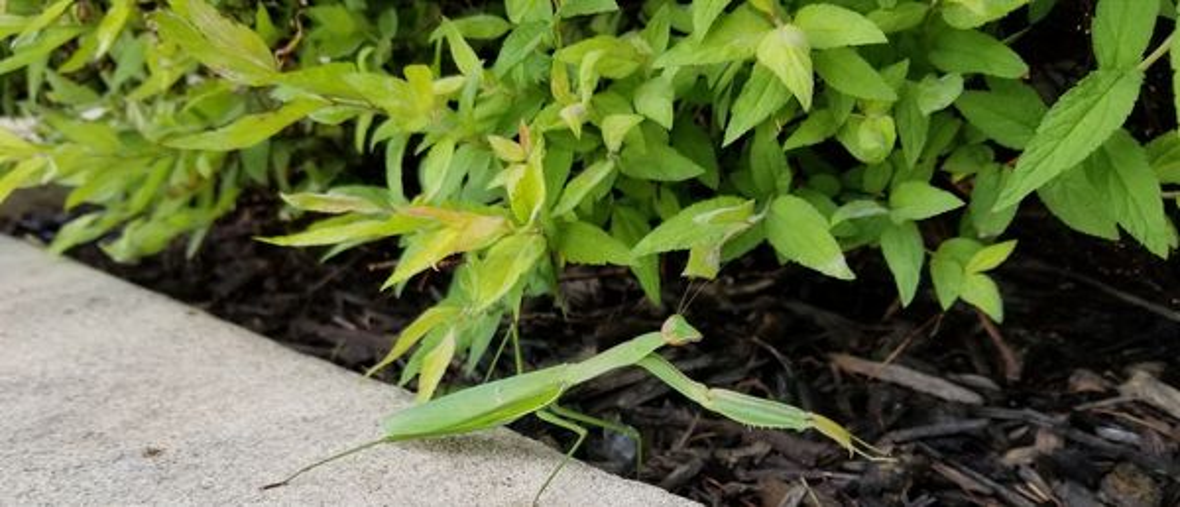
Give me the depth of the wood chip seen at (x=907, y=378). -> 462 mm
Please report the distance between the lens and the green leaf seen at (x=349, y=230). -> 399 mm
depth of point (x=177, y=199) -> 562 mm
